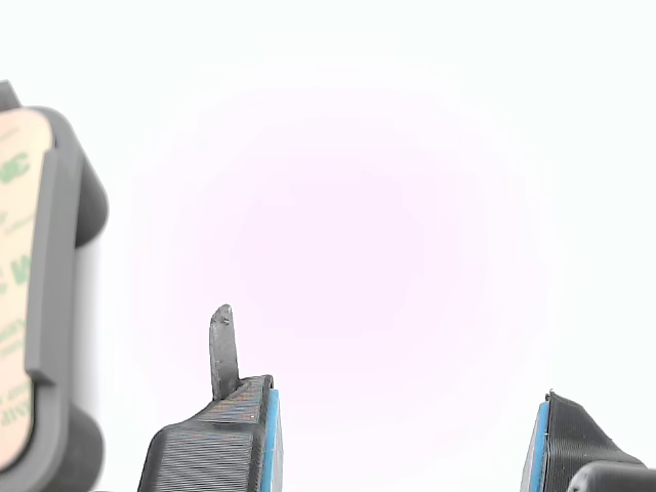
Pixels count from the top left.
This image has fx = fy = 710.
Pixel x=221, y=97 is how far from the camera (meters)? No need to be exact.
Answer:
Roughly 0.34 meters.
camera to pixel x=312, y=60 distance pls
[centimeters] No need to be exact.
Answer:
About 35 centimeters from the camera.
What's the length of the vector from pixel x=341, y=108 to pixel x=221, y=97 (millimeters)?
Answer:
The distance is about 60 millimeters.
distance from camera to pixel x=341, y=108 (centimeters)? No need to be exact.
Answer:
Depth: 34 centimeters.
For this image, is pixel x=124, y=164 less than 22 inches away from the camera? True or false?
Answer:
True
